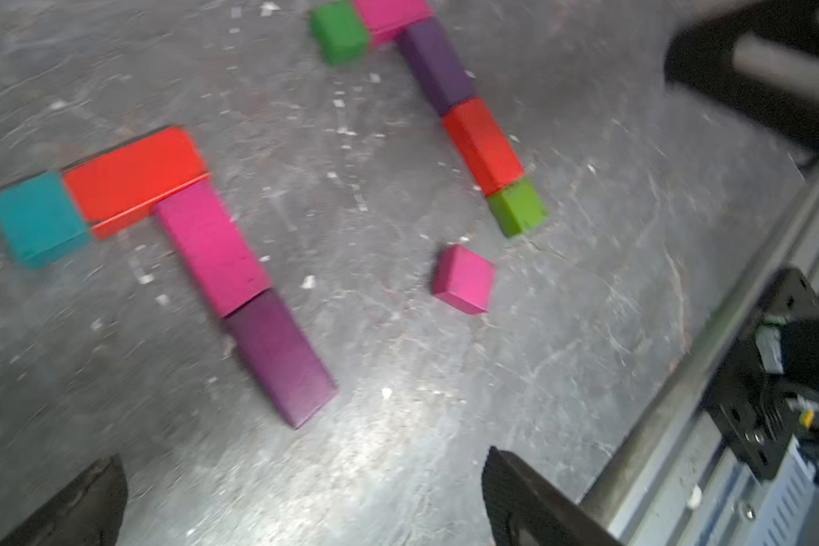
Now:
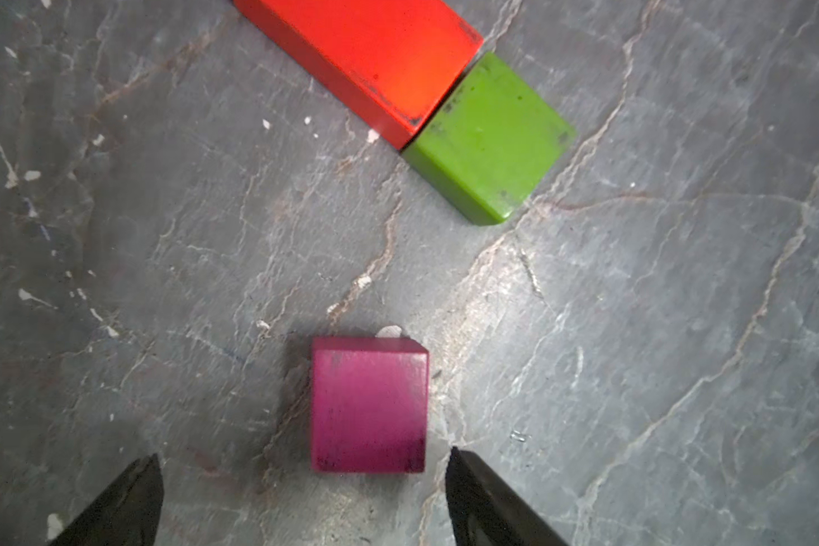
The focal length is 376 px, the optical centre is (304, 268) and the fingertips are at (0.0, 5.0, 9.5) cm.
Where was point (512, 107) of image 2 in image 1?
[531, 197]
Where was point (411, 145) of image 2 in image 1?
[496, 193]
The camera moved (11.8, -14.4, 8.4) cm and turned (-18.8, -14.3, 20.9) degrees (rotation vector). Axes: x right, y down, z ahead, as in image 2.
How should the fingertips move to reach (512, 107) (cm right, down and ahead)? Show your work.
Same point in image 1: (531, 197)
Lens distortion: small
With the camera's turn undone = (531, 197) rotated by (18.8, 14.3, -20.9) degrees = (660, -119)
Shift in y = -119 - 107 = -226 px
Pixels from centre = -119 - 268 = -387 px
Depth = (focal length · move down - pixels from centre · move ahead) / shift = (376 · (-14.4) - (-387) · 8.4) / (-226) = (-5414.4 - (-3250.8)) / (-226) = -2163.6 / (-226) = 9.6 cm
Right of the camera ≈ 5.3 cm
Down from the camera ≈ -3.8 cm
From the fingertips = (right, down, depth) - fingertips = (5.3, -3.8, 9.6) - (0.0, 5.0, 9.5) = (5.3, -8.8, 0.1) cm
If I closed now, would that point be between the fingertips? no
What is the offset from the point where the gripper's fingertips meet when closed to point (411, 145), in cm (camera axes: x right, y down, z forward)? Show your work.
Same point in image 1: (496, 193)
Lens distortion: small
With the camera's turn undone = (496, 193) rotated by (18.8, 14.3, -20.9) degrees = (601, -95)
Shift in y = -95 - 145 = -240 px
Pixels from centre = -95 - 268 = -363 px
Depth = (focal length · move down - pixels from centre · move ahead) / shift = (376 · (-14.4) - (-363) · 8.4) / (-240) = (-5414.4 - (-3049.2)) / (-240) = -2365.2 / (-240) = 9.9 cm
Right of the camera ≈ 2.8 cm
Down from the camera ≈ -3.0 cm
From the fingertips = (right, down, depth) - fingertips = (2.8, -3.0, 9.9) - (0.0, 5.0, 9.5) = (2.8, -8.0, 0.4) cm
If I closed now, would that point be between the fingertips? no
